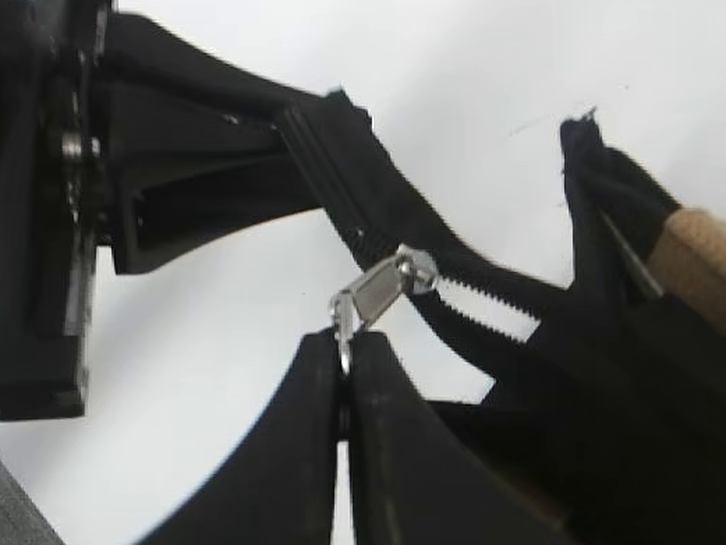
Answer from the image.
Q1. How far is point <265, 442> from me, looking through this camera?
A1. approx. 8cm

Q2. Find the distance between point <687, 31> and the camera.
A2. approx. 36cm

Q3. How far away does point <148, 371> sit from the point where this was shot?
A3. approx. 43cm

Q4. For this image, is point <382, 133> less than 17cm away from the camera? Reply YES or NO.
A4. NO

Q5. Find the real distance, not the image one, between point <480, 315> and point <687, 31>.
A5. approx. 19cm

Q6. please estimate depth for point <480, 315>
A6. approx. 36cm

Q7. Which has the larger depth value, point <218, 39> or point <368, 470>?
A7. point <218, 39>

Q8. How far apart, point to point, are point <382, 133> and point <218, 39>?
A8. approx. 16cm

